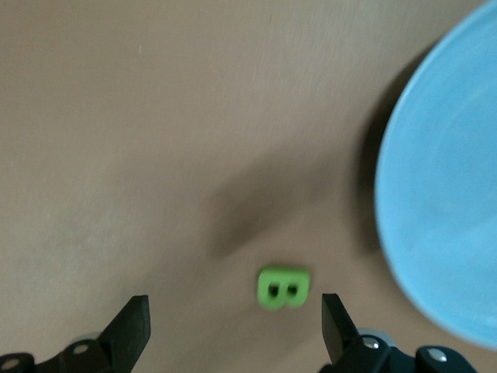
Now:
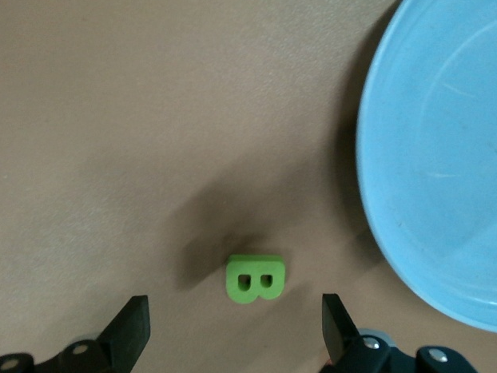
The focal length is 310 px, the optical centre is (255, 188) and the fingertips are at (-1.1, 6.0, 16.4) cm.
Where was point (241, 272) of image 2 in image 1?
[271, 281]
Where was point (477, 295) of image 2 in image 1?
[478, 312]
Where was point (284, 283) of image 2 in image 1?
[308, 292]
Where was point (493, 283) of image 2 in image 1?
[492, 302]
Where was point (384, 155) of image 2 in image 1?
[400, 187]
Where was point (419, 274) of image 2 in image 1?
[425, 293]
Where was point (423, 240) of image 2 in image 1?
[429, 264]
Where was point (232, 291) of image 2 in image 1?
[262, 298]
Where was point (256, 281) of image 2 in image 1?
[284, 290]
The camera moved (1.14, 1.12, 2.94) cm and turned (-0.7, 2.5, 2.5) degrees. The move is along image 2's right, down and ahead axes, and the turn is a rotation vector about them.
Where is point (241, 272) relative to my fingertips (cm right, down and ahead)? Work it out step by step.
Same point in image 1: (271, 281)
Lens distortion: small
Corrected for the turn = (271, 281) rotated by (0.7, -2.5, -2.5) degrees = (261, 276)
Parallax in x = 261 - 241 = 20 px
Pixels from centre = 261 - 255 = 6 px
Depth = (focal length * move right - pixels from centre * move ahead) / parallax = (310 * 1.14 - 6 * 2.94) / 20 = (353.4 - 17.64) / 20 = 335.76 / 20 = 16.8 cm
Right of the camera = (x - centre x) * depth / focal length = (241 - 255) * 16.8 / 310 = -0.8 cm
Down from the camera = (y - centre y) * depth / focal length = (272 - 188) * 16.8 / 310 = 4.6 cm
Offset = (right, down, depth) - fingertips = (-0.8, 4.6, 16.8) - (-1.1, 6.0, 16.4) = (0.3, -1.4, 0.4) cm
Between the fingers? maybe
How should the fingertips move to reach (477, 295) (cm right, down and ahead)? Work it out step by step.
Same point in image 1: (478, 312)
Lens distortion: small
Corrected for the turn = (478, 312) rotated by (0.7, -2.5, -2.5) degrees = (462, 295)
Parallax in x = 462 - 477 = -15 px
Pixels from centre = 462 - 255 = 207 px
Depth = (focal length * move right - pixels from centre * move ahead) / parallax = (310 * 1.14 - 207 * 2.94) / (-15) = (353.4 - 608.58) / (-15) = -255.18 / (-15) = 17.0 cm
Right of the camera ≈ 12.3 cm
Down from the camera ≈ 6.0 cm
Offset = (right, down, depth) - fingertips = (12.3, 6.0, 17.0) - (-1.1, 6.0, 16.4) = (13.4, 0.0, 0.6) cm
Between the fingers? no
